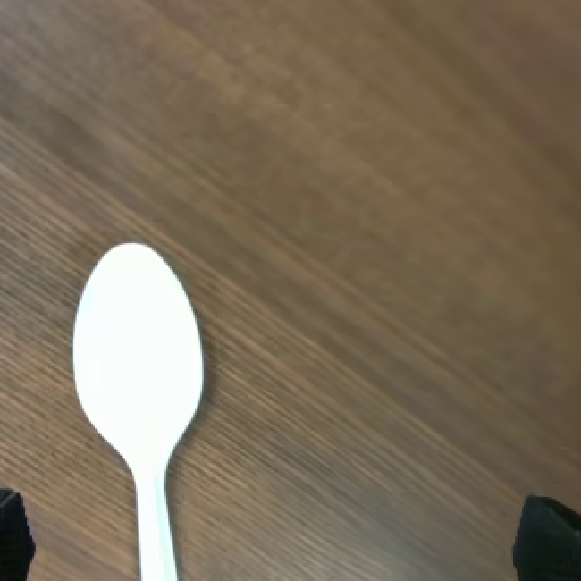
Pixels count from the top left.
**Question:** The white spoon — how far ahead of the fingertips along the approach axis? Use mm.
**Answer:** 91 millimetres

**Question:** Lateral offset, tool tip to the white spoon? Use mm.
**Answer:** 43 millimetres left

